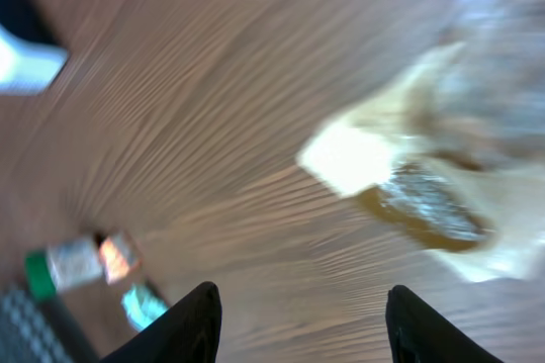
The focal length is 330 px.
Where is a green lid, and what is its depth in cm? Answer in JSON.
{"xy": [38, 275], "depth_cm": 44.1}
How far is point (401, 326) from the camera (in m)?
0.08
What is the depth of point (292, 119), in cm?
27.6
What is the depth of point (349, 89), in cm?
24.5
